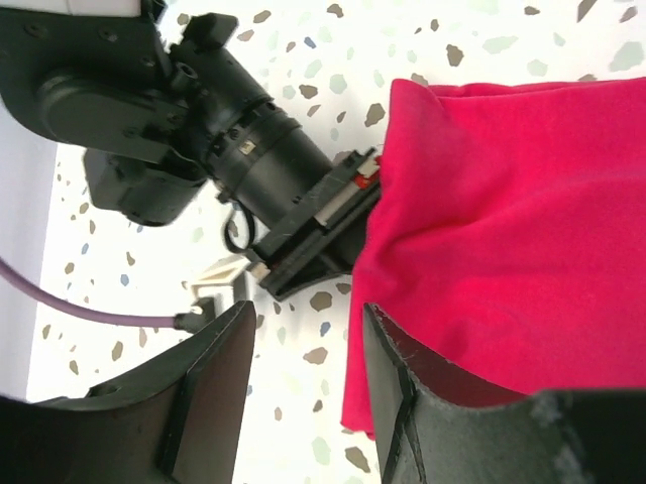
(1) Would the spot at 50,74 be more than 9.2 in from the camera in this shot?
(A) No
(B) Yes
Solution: (A) No
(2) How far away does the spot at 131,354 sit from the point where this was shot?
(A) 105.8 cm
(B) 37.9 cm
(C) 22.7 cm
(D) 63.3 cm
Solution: (B) 37.9 cm
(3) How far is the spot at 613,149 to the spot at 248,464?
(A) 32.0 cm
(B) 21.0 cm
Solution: (A) 32.0 cm
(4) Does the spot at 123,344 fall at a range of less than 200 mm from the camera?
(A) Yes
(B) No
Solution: (B) No
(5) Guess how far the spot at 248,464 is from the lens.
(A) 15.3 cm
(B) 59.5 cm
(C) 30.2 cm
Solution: (C) 30.2 cm
